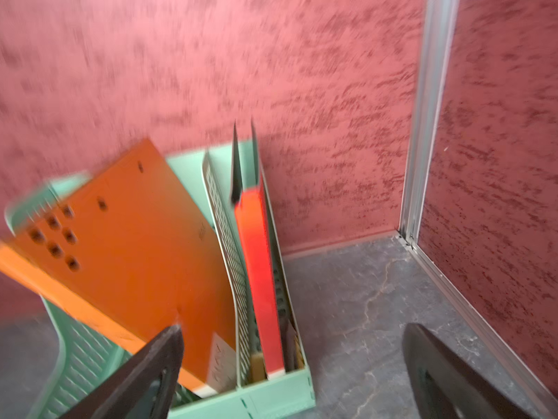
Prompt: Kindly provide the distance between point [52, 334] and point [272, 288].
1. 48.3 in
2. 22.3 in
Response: 2. 22.3 in

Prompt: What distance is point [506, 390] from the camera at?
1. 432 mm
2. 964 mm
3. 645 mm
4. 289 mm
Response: 4. 289 mm

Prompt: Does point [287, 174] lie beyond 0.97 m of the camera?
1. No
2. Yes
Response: 1. No

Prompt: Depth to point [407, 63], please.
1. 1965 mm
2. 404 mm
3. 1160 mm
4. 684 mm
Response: 2. 404 mm

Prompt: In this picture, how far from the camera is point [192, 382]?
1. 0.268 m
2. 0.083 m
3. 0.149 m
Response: 1. 0.268 m

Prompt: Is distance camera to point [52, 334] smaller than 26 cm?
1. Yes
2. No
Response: 2. No

